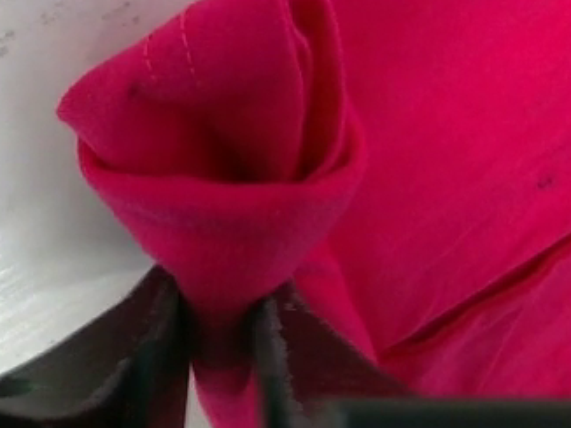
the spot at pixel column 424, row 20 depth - 0.142 m
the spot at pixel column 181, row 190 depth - 0.115 m
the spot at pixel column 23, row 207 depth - 0.132 m
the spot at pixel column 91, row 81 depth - 0.117 m
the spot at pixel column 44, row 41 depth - 0.115 m
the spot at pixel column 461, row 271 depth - 0.191 m
